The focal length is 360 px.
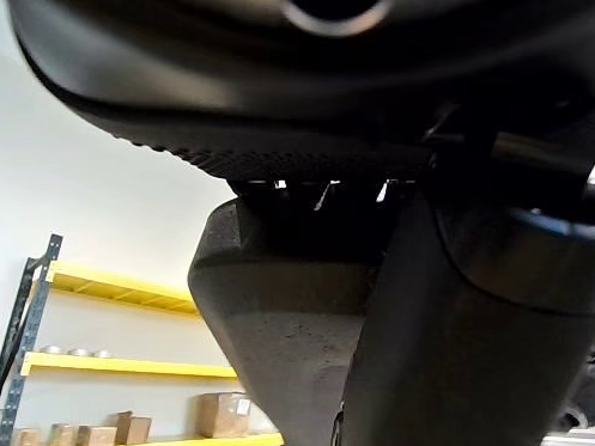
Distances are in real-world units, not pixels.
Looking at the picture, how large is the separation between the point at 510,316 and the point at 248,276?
0.195 feet

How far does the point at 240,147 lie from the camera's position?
6.8cm

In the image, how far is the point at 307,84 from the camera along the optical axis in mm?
53

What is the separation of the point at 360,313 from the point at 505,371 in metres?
0.034

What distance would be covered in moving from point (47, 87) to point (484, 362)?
90 millimetres

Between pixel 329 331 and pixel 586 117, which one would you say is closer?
pixel 586 117

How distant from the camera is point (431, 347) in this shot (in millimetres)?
59

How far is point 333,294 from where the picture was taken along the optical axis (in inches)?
3.30

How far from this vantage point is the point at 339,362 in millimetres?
97

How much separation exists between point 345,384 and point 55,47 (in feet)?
0.295

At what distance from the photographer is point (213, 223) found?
0.099m

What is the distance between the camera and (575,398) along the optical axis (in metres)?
0.165

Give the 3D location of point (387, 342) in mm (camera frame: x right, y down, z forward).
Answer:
(17, 24, 69)

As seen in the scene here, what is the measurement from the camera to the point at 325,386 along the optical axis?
104mm

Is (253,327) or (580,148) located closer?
(580,148)

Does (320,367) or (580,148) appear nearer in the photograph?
(580,148)

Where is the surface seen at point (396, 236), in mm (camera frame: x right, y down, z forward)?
(19, 3, 68)

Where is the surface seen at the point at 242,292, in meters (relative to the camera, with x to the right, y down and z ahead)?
(-0.014, 0.018, 0.093)

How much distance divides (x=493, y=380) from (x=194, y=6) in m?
0.071

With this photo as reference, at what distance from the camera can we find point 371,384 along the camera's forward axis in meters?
0.074
